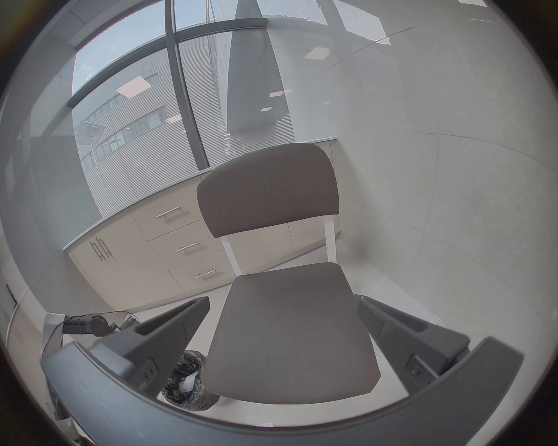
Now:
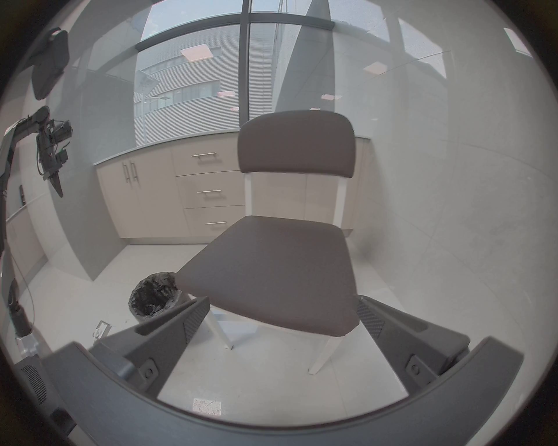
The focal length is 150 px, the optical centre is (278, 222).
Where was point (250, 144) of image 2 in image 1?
[214, 206]
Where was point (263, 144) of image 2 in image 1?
[229, 204]
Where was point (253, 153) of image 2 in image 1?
[221, 215]
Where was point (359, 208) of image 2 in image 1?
[342, 211]
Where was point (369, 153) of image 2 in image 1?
[339, 153]
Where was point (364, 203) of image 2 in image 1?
[346, 205]
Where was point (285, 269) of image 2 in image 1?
[302, 350]
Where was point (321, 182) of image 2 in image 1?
hidden
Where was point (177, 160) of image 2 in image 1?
[142, 224]
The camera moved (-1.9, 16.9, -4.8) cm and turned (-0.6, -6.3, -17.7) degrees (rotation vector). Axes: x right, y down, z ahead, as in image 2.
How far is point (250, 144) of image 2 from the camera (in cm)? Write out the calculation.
Match in image 1: (214, 206)
Lens distortion: too large to triangulate
Depth ≈ 46.8 cm
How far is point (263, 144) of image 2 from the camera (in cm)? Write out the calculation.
Match in image 1: (229, 204)
Lens distortion: too large to triangulate
Depth ≈ 45.7 cm
